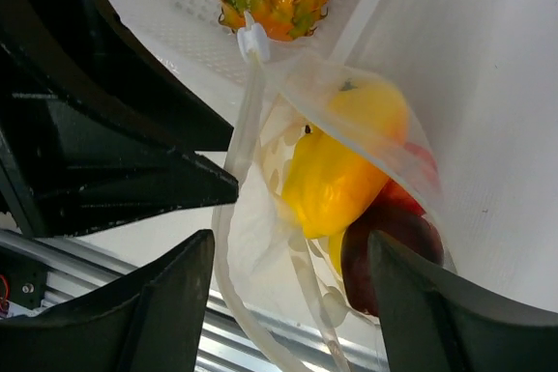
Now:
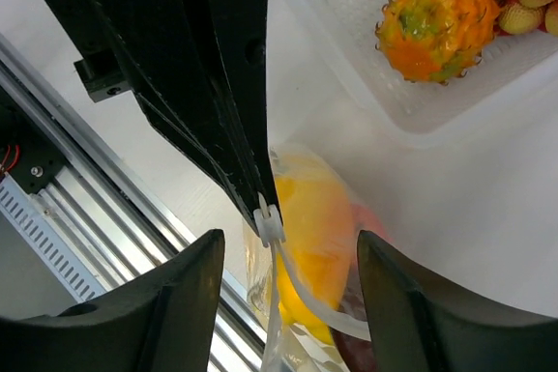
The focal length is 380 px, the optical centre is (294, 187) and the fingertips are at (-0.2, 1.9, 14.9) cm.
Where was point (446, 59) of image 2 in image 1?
[290, 14]
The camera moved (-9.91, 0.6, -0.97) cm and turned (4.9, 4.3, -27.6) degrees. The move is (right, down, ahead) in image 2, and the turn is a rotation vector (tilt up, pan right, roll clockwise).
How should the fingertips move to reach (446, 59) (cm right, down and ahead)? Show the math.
Match in image 1: (290, 14)
Lens distortion: small
Without the rotation = (290, 14) rotated by (-4.9, -4.3, 27.6) degrees = (333, 62)
Disparity in x = 333 - 446 = -113 px
Pixels from centre = 333 - 294 = 39 px
Depth = (focal length × move right - pixels from centre × move ahead) / disparity = (380 × (-9.91) - 39 × (-0.97)) / (-113) = (-3765.8 - (-37.83)) / (-113) = -3727.97 / (-113) = 33.0 cm
Right of the camera ≈ 13.3 cm
Down from the camera ≈ -11.3 cm
From the fingertips = (right, down, depth) - fingertips = (13.3, -11.3, 33.0) - (-0.2, 1.9, 14.9) = (13.5, -13.2, 18.1) cm
Would closing now pinch that exact spot? no
